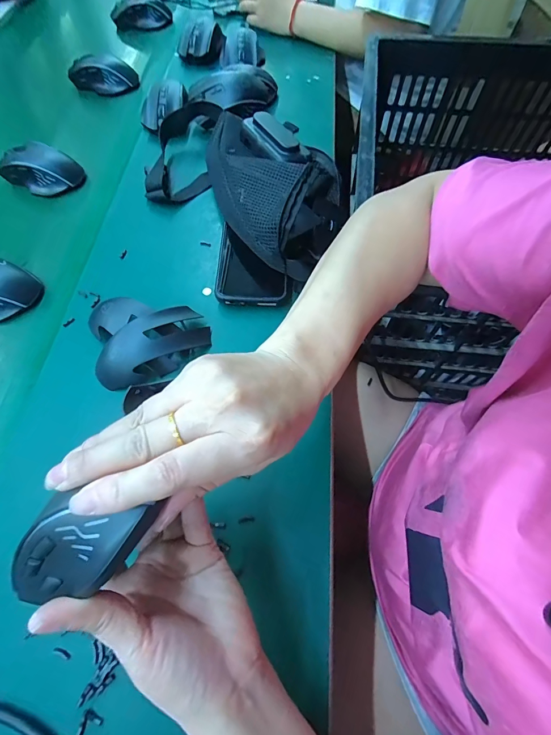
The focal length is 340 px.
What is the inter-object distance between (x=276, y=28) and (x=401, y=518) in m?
0.89

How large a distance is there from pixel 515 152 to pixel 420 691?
0.82 m

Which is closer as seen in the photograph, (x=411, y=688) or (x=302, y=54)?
(x=411, y=688)

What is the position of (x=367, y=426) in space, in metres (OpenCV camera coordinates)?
(0.122, 0.078, 0.445)

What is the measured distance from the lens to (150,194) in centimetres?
43.9

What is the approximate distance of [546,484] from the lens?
0.20m

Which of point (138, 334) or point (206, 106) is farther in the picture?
point (206, 106)

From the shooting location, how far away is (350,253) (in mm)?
243

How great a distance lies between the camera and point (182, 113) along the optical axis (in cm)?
48.1

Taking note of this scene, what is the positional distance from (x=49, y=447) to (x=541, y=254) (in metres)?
0.43

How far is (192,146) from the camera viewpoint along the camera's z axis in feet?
1.68

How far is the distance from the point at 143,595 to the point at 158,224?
41.7 cm

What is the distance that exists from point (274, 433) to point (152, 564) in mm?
131

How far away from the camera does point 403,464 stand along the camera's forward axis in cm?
39.3

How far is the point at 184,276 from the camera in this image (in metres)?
0.41

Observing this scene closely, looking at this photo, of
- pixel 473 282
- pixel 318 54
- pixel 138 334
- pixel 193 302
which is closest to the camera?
pixel 473 282

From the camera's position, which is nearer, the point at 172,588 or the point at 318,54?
the point at 172,588

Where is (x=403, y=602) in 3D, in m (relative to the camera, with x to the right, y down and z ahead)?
(0.126, 0.231, 0.330)

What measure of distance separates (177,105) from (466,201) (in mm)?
481

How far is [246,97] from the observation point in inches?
19.01

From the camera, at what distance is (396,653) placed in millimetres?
345

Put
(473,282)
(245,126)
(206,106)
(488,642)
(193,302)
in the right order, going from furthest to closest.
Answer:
(206,106) → (245,126) → (193,302) → (473,282) → (488,642)

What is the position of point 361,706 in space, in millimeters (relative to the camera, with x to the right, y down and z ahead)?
(94, 373, 369)
